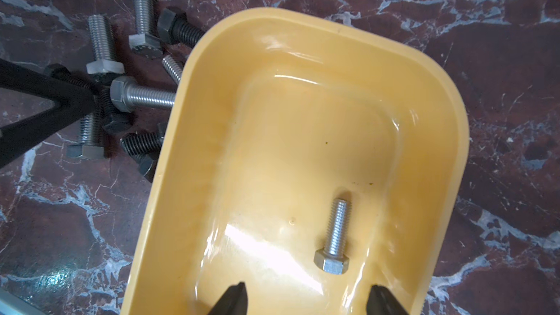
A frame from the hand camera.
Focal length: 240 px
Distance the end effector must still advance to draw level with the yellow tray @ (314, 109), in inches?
Close to 5 inches.
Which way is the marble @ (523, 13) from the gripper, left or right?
Going by the photo, right.
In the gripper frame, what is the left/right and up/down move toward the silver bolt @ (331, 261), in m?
It's 0.02 metres to the right and 0.05 metres down in the gripper's frame.
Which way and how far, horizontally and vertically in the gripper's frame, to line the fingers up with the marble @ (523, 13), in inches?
In the end effector's frame, pointing the fingers straight at the marble @ (523, 13) calls for a shift of 7 inches to the right and 4 inches up.
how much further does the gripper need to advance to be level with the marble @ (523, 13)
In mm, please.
Looks like 155 millimetres.
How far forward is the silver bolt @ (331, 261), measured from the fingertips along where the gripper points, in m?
0.06 metres more.
